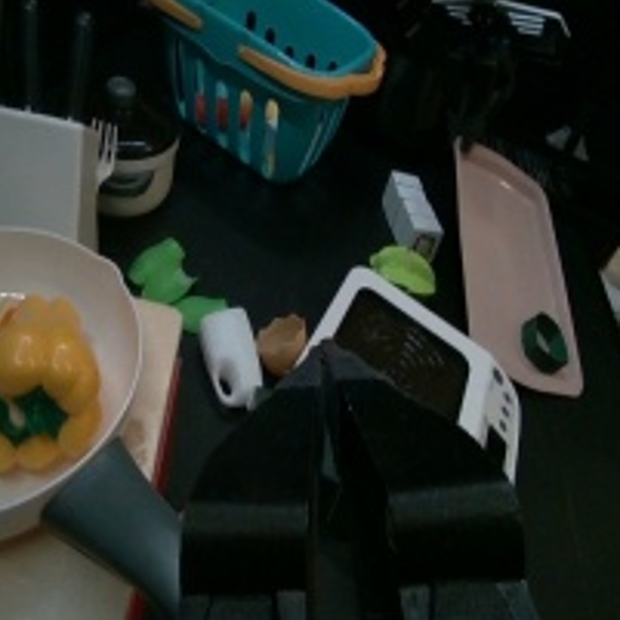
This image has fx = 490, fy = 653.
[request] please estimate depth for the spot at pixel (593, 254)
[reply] 37.7 cm
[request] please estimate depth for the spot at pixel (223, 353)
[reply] 22.1 cm
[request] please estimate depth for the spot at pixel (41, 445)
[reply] 12.7 cm
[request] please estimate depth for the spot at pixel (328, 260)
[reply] 28.5 cm
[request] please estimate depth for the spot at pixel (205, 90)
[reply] 28.0 cm
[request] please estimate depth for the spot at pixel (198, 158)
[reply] 30.3 cm
